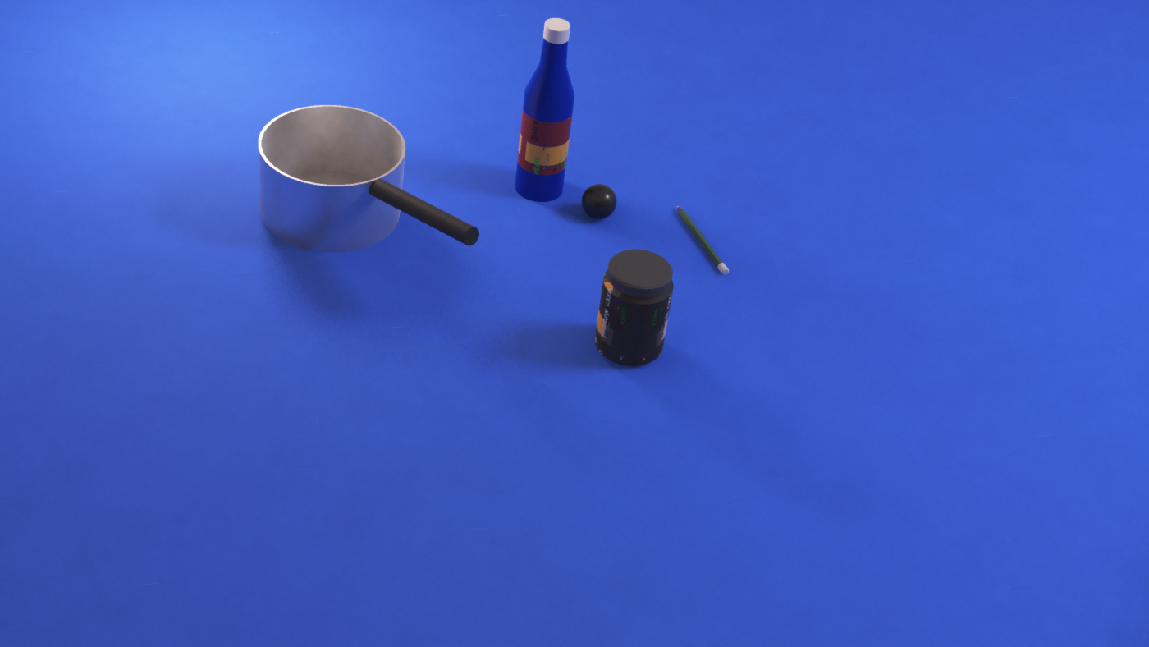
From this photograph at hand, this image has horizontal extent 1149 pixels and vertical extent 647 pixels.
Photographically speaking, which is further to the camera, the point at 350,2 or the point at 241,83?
the point at 350,2

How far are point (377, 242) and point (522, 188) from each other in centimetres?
20.7

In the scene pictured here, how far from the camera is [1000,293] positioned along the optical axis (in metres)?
2.272

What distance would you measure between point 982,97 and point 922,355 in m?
0.610

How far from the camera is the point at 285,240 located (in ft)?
7.222

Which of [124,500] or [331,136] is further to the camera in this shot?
[331,136]

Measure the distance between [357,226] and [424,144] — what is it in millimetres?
248

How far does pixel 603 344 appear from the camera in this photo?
2.084 metres

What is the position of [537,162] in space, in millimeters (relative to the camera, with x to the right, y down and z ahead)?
(-44, -194, 2284)

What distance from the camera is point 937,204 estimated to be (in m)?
2.408

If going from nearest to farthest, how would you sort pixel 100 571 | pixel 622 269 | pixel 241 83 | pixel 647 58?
pixel 100 571, pixel 622 269, pixel 241 83, pixel 647 58

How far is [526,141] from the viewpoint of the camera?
7.467 ft

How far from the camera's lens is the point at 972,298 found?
88.92 inches

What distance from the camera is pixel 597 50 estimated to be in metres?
2.619

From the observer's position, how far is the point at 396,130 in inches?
88.04

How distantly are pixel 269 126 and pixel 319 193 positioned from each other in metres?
0.134

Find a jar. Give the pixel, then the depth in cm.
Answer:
(634,307), 203.3 cm

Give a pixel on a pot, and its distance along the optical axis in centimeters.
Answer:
(340, 160), 230.9 centimeters

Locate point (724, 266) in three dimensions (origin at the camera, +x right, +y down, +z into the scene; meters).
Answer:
(0.177, -0.067, 2.240)
